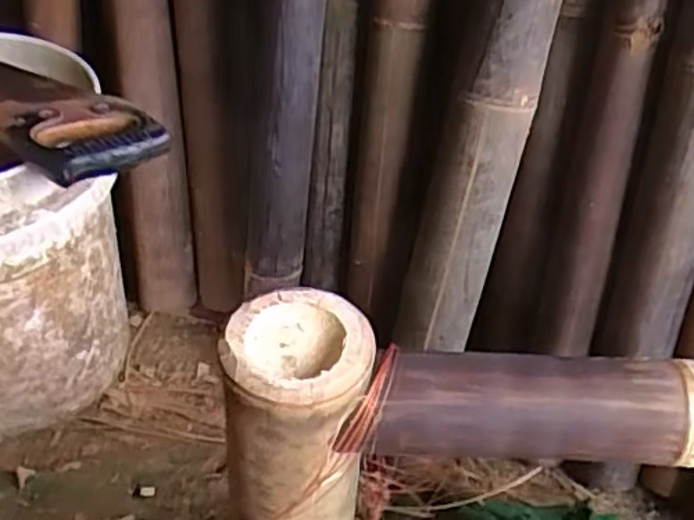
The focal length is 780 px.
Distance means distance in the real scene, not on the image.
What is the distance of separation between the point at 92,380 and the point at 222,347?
575mm

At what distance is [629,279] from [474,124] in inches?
9.56

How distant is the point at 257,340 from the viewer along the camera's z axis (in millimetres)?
427

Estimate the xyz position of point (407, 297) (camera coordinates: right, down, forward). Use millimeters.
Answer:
(63, 39, 808)

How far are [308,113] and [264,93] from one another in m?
0.05

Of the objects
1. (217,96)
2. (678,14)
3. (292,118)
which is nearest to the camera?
(678,14)

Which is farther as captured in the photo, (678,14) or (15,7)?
(15,7)

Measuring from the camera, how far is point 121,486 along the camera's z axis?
2.842ft

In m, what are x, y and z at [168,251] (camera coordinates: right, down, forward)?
(-0.228, -0.011, 1.006)

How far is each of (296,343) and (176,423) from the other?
0.56m

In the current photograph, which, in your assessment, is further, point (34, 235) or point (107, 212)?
point (107, 212)

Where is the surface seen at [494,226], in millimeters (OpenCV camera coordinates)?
(144, -33, 756)

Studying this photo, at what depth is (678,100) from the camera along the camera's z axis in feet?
2.30

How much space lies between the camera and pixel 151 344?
1.02 m

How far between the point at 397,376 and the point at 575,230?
45.2 cm

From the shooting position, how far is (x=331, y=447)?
437mm

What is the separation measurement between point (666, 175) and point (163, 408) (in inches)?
24.75

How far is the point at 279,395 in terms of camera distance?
39.7 cm

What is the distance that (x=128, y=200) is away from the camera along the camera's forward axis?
3.140 feet

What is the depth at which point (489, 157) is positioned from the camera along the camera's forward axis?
2.362 feet

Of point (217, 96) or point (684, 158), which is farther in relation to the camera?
point (217, 96)

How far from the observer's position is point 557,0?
0.68 m

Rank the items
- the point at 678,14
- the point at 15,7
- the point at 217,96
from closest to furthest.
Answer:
the point at 678,14 → the point at 217,96 → the point at 15,7
